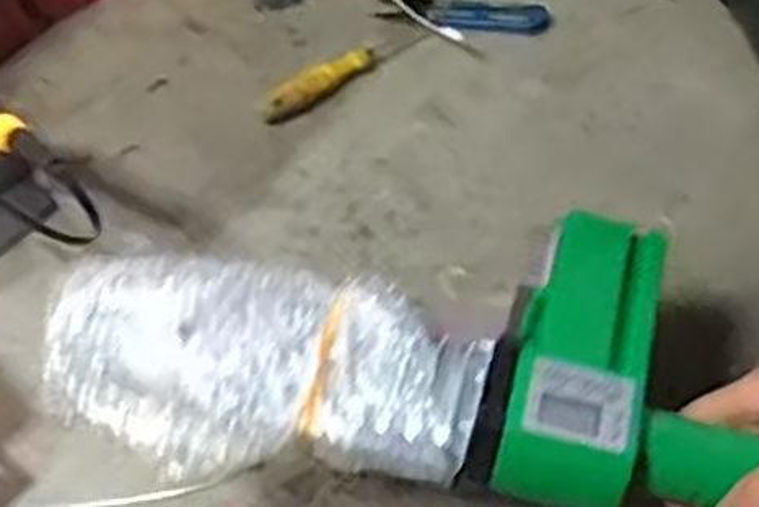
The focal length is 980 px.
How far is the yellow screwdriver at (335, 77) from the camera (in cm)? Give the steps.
Edge pixels: (271, 124), (420, 35)
Physical size across the view ≈ 10.6 cm
Size in the image = √((420 − 271)² + (124 − 35)²) = 174 px
Distance from the camera = focal length × physical size ÷ size in the image = 980 × 10.6 ÷ 174 = 59.7 cm
